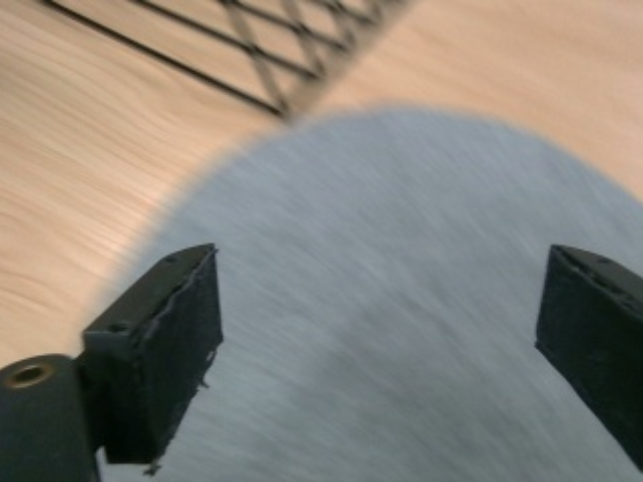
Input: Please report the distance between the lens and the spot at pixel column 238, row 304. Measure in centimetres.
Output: About 16.2 cm
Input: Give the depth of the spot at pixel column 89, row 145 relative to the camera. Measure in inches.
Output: About 8.3 in
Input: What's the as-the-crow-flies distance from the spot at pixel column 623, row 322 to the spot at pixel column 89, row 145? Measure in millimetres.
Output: About 221 mm
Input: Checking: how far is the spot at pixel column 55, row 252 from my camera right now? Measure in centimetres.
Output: About 18.1 cm
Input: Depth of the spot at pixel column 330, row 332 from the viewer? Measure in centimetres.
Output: About 15.7 cm
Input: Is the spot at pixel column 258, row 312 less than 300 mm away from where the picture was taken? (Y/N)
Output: Y
